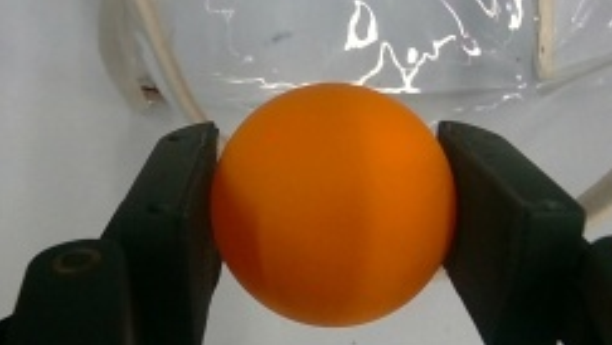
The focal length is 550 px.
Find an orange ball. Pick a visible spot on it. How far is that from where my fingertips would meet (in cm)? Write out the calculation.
Where the fingertips would meet: at (332, 210), depth: about 11.2 cm
Orange ball: at (331, 187), depth: about 8.6 cm
Forward = object depth - fingertip depth = 8.6 - 11.2 = -2.6 cm
Right of the fingertips: about -0.2 cm
Down from the fingertips: about -0.5 cm
Total distance = sqrt(forward^2 + right^2 + down^2) = sqrt((-2.6)^2 + (-0.2)^2 + (-0.5)^2) = 2.7 cm
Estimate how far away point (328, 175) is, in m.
0.09
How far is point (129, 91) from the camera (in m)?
0.32
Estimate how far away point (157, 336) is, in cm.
8.1
